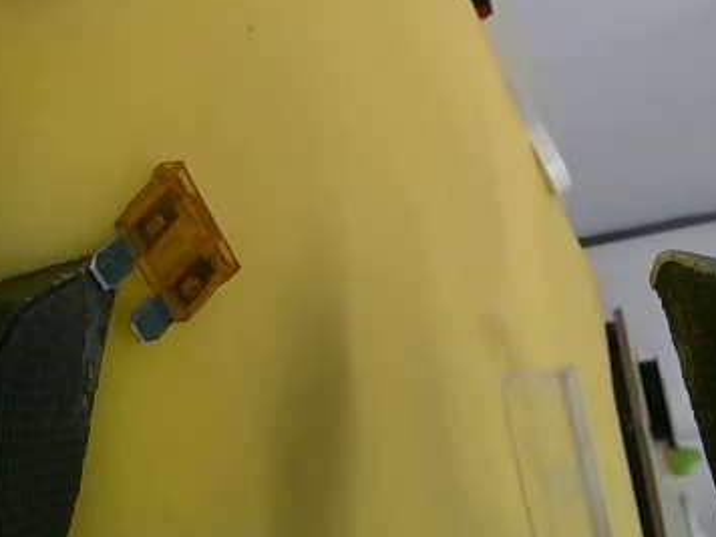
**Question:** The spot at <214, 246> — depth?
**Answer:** about 4.3 inches

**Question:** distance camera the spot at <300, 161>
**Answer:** about 6.2 inches

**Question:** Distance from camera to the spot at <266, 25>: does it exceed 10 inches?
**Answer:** no

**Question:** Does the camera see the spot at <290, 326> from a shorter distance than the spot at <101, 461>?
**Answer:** no

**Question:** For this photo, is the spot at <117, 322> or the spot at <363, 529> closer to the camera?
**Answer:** the spot at <117, 322>

